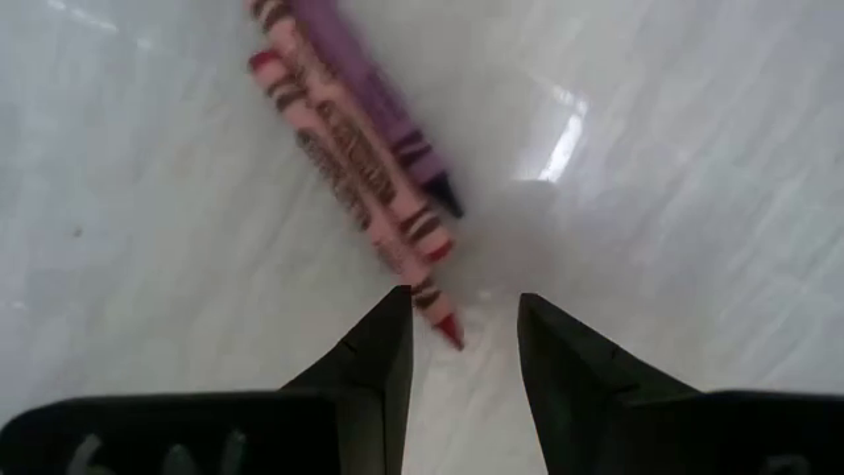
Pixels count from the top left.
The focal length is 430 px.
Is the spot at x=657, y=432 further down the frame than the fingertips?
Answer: yes
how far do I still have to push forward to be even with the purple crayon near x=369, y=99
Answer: about 0.014m
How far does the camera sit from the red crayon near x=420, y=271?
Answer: about 0.112m
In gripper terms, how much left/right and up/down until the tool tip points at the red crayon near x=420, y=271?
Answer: left 0.011m, up 0.008m
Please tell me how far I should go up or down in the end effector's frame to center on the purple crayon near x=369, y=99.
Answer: up 0.051m
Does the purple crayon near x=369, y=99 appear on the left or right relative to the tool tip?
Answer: left
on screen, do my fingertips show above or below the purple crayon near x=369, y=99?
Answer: below
